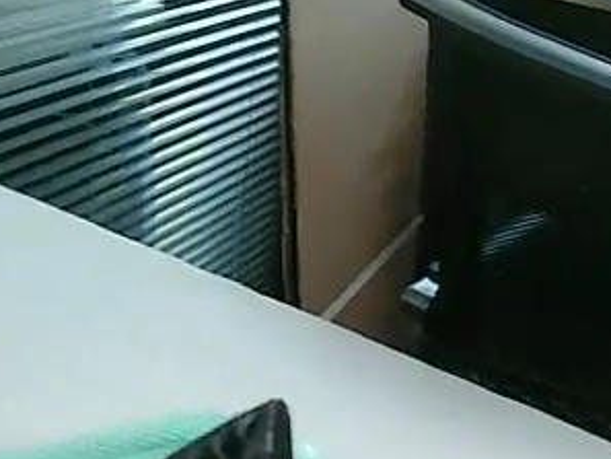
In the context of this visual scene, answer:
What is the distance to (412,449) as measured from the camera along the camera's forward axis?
48.9 centimetres

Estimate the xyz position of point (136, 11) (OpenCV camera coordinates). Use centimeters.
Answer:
(-18.2, -23.6, 103.4)

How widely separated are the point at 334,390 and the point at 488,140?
0.197 m

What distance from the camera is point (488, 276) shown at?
0.682m

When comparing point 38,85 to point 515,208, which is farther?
point 38,85

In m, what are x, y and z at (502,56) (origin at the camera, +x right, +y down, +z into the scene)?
(0.114, -0.099, 0.536)

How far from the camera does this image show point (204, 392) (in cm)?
51.6

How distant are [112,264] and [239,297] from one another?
0.295ft

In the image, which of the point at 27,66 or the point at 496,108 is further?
the point at 27,66

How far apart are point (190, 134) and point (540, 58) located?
70.8 cm

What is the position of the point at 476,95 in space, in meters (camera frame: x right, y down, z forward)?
(0.107, -0.084, 0.583)

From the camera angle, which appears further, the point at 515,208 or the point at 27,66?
the point at 27,66

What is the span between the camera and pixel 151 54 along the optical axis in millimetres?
1072

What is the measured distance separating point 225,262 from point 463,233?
682 millimetres

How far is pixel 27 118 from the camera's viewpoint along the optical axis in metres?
0.944

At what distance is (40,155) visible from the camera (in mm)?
969

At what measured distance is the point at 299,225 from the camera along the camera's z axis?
1.176 m

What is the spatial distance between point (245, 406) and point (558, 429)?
0.577ft

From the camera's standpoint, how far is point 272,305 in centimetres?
59.3

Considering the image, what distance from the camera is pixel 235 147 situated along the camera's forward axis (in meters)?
1.266

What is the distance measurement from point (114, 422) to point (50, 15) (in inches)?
22.09
